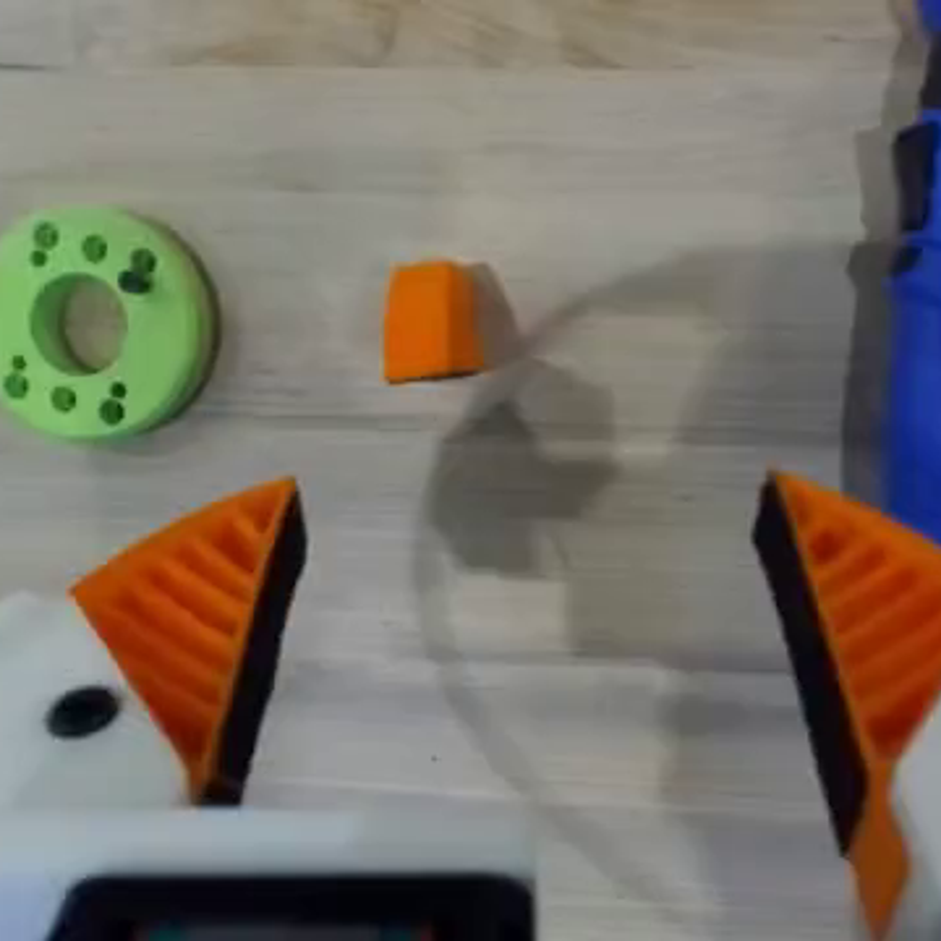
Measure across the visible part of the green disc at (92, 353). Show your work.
Physical span ≈ 8.5 cm
Edge pixels: (92, 207), (92, 437)
Span in pixels = 437 - 207 = 230 px
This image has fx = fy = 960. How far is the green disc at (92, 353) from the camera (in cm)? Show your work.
Distance = focal length × physical span / span in pixels = 960 × 8.5 / 230 = 35.5 cm
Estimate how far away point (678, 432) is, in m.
0.36
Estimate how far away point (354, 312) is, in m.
0.37
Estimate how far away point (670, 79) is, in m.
0.35
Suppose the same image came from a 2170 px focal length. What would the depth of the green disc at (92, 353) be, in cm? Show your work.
Distance = focal length × physical span / span in pixels = 2170 × 8.5 / 230 = 80.2 cm
